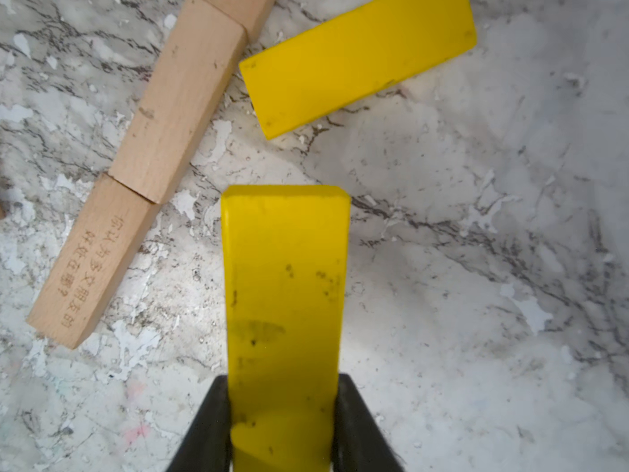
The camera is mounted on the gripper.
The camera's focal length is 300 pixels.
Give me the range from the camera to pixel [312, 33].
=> ~0.116 m.
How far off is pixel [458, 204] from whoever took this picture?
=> ~0.153 m.
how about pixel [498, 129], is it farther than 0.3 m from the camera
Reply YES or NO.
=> NO.
